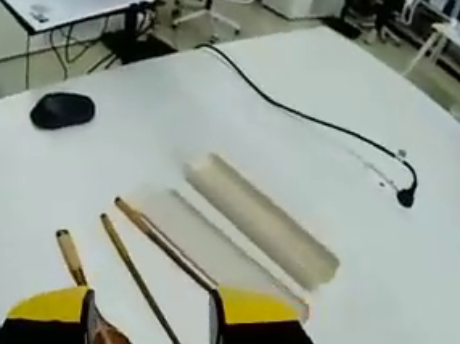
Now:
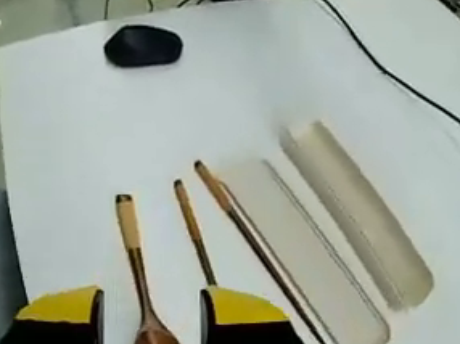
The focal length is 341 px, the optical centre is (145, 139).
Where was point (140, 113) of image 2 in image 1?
[66, 165]
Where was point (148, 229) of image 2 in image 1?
[85, 253]
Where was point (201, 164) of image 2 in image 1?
[120, 199]
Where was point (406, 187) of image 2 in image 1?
[301, 194]
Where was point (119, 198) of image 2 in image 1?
[59, 233]
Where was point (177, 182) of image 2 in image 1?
[103, 215]
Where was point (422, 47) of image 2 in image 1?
[312, 76]
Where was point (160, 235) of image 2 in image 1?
[95, 257]
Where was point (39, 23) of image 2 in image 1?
out of view
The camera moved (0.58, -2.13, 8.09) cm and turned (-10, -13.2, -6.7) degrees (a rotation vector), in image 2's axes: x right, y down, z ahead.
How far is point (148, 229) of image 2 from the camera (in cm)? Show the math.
In image 1: (85, 253)
Lens distortion: too large to triangulate
Depth by eye: about 29.8 cm
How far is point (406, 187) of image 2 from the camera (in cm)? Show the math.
In image 1: (301, 194)
Lens distortion: too large to triangulate
Depth by eye: about 32.0 cm
